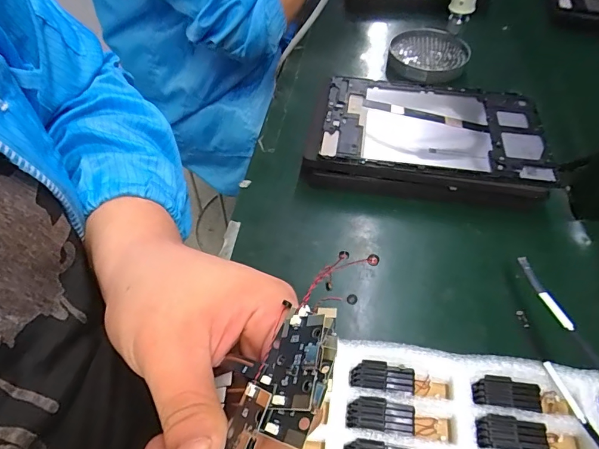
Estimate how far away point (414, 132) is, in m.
0.437
